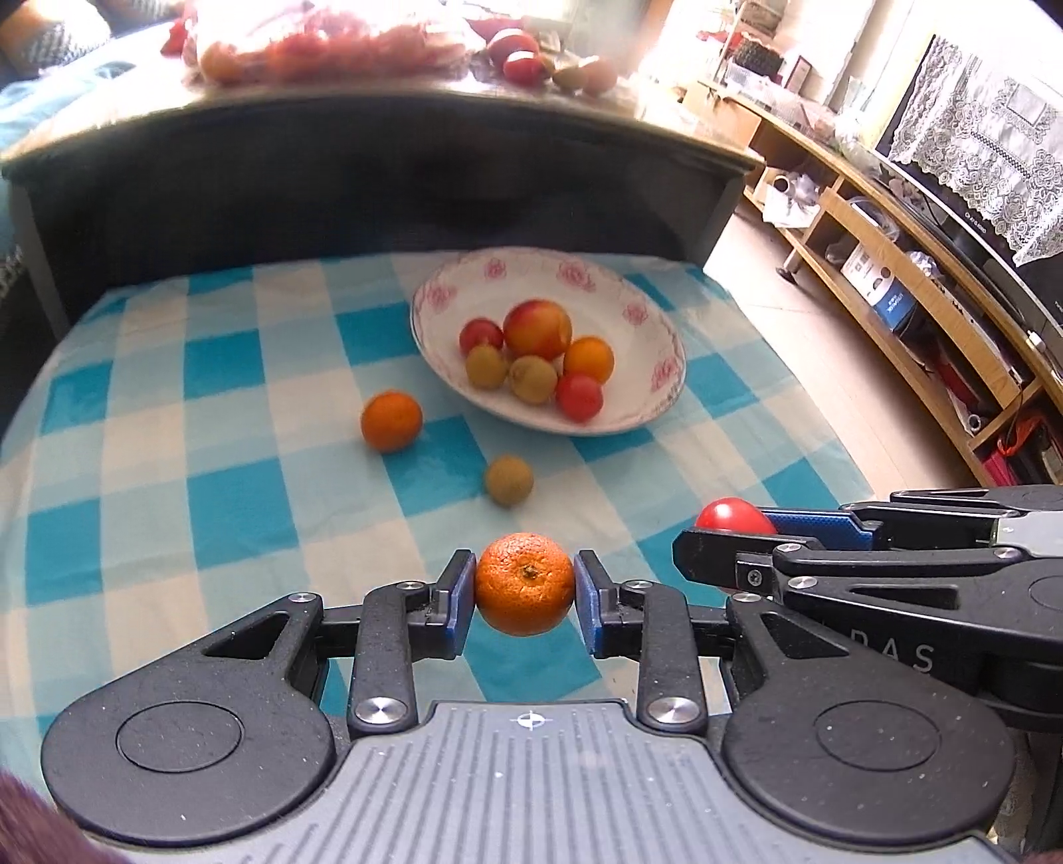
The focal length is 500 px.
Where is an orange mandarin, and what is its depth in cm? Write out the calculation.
Pixel: (525, 583)
Opposite edges: (524, 532), (524, 637)
Apparent size = 637 − 532 = 105 px
Real size ≈ 3.1 cm
Depth = focal length × real size ÷ apparent size = 500 × 3.1 ÷ 105 = 14.8 cm
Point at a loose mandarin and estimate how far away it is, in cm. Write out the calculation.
Pixel: (390, 421)
Opposite edges: (362, 435), (421, 406)
Apparent size = √((421 − 362)² + (435 − 406)²) = 66 px
Real size ≈ 3.5 cm
Depth = focal length × real size ÷ apparent size = 500 × 3.5 ÷ 66 = 26.5 cm
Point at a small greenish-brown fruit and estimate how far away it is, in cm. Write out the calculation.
Pixel: (509, 480)
Opposite edges: (490, 499), (526, 462)
Apparent size = √((526 − 490)² + (499 − 462)²) = 52 px
Real size ≈ 2.6 cm
Depth = focal length × real size ÷ apparent size = 500 × 2.6 ÷ 52 = 25.0 cm
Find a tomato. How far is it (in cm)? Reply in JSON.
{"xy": [731, 516], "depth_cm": 16.2}
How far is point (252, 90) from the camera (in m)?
0.217
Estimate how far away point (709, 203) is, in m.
0.416
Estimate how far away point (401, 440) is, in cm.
25.6
